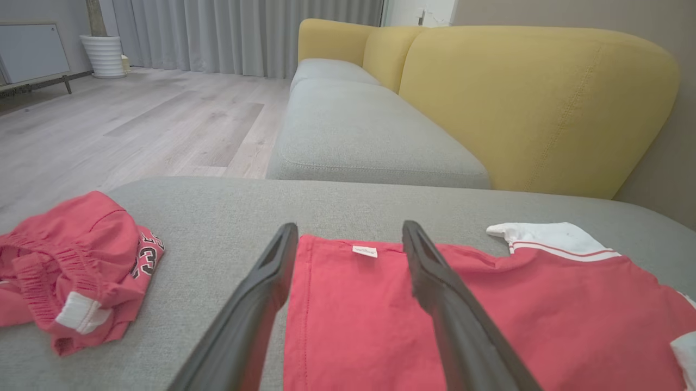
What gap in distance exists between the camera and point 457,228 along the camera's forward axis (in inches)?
13.76

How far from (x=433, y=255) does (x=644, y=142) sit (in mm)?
844

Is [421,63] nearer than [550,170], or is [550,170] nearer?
[550,170]

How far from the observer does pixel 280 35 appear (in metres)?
3.17

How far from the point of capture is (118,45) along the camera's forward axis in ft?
8.03

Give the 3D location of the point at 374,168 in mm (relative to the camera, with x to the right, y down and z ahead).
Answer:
(61, -90, 607)

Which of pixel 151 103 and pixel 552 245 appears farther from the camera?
pixel 151 103

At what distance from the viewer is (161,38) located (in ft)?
9.88

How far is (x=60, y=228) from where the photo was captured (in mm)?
243

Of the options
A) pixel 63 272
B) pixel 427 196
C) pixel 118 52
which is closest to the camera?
pixel 63 272

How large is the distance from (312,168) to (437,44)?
2.983 ft

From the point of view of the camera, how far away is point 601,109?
529 mm

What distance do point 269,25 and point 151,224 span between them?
3615 mm

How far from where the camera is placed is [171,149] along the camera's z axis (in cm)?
132.3

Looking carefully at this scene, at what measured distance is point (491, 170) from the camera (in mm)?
734

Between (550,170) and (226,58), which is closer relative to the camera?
(550,170)

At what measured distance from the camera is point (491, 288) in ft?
0.86

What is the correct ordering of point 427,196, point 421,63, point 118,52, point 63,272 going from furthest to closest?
point 118,52
point 421,63
point 427,196
point 63,272

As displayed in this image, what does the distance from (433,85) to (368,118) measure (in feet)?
1.60

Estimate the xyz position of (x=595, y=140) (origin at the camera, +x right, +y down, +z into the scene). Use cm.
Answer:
(54.6, -14.7, 56.4)

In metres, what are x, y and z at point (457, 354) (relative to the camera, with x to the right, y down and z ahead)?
(0.025, 0.034, 0.060)

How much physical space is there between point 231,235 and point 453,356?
0.29 m

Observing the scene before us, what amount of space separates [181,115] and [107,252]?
76.24 inches
